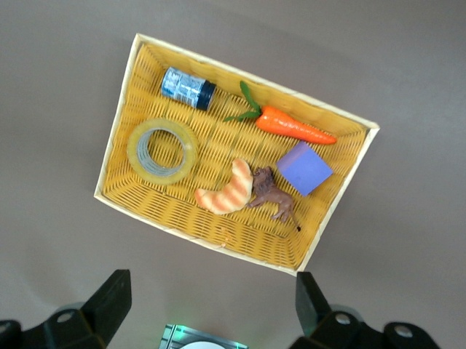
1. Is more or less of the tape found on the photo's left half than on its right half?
more
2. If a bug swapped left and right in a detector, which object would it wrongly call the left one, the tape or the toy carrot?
the toy carrot
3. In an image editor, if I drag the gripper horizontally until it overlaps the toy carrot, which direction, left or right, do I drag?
right
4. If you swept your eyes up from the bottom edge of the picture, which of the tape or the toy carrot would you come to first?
the tape
